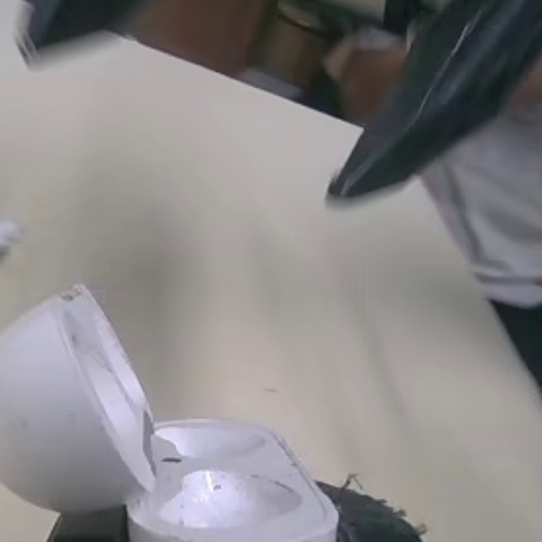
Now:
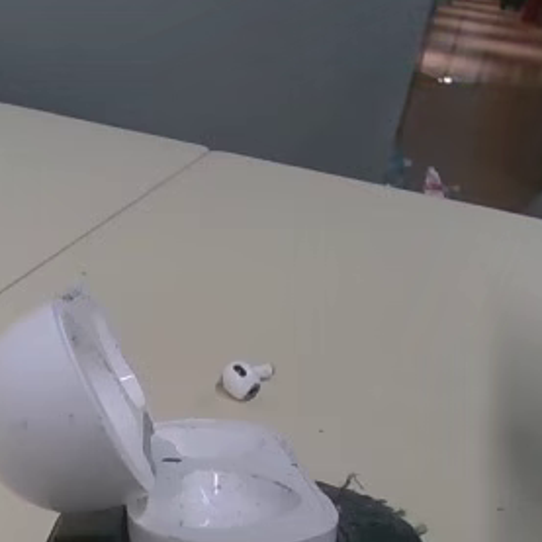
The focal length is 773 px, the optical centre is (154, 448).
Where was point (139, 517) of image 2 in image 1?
moved
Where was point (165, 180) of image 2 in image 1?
out of view
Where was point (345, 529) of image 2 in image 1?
on the gripper
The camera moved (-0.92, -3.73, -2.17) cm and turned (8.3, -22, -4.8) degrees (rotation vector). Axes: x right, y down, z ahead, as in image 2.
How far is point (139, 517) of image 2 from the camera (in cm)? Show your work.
Same point in image 1: it moved, so can't triangulate
Estimated depth ≈ 7.4 cm
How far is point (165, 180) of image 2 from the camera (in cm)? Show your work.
Same point in image 1: out of view, so can't triangulate
Estimated depth ≈ 59.3 cm
